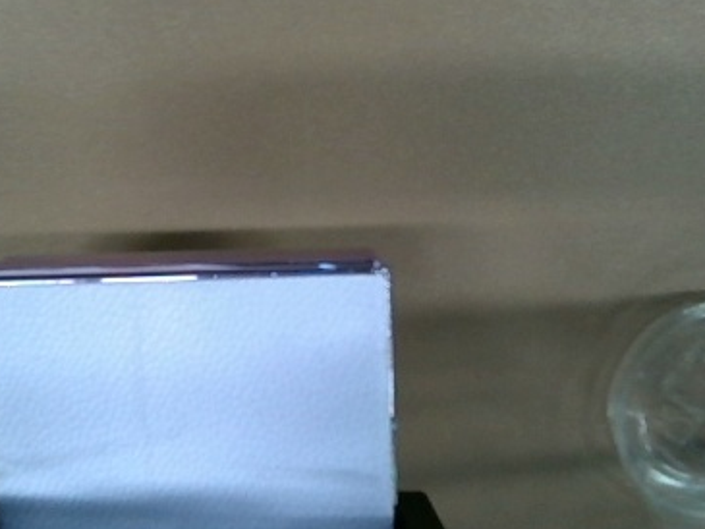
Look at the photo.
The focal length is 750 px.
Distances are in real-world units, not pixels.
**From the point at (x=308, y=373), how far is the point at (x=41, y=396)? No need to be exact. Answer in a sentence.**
It's about 47 mm.

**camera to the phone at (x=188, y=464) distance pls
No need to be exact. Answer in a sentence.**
I'd estimate 130 mm.

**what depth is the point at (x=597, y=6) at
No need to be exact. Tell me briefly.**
Around 177 mm.

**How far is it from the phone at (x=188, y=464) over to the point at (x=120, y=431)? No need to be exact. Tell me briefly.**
Somewhere around 13 mm.

